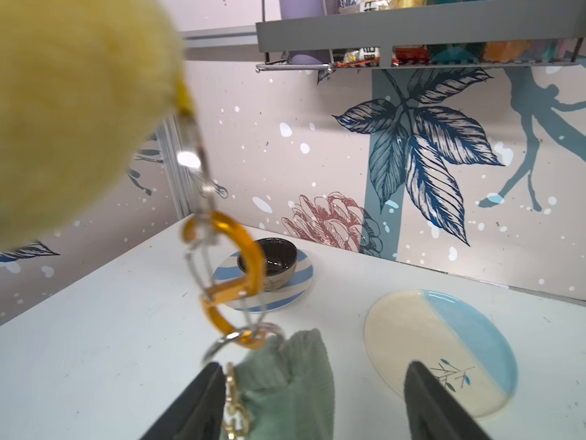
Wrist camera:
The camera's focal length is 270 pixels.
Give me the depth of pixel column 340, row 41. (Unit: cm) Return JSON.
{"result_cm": 34.9}

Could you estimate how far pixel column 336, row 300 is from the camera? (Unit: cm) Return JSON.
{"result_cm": 49.9}

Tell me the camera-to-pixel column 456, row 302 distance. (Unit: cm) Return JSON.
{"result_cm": 45.7}

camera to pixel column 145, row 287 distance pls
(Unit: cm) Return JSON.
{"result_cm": 57.1}

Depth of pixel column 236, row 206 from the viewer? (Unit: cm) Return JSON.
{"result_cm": 80.1}

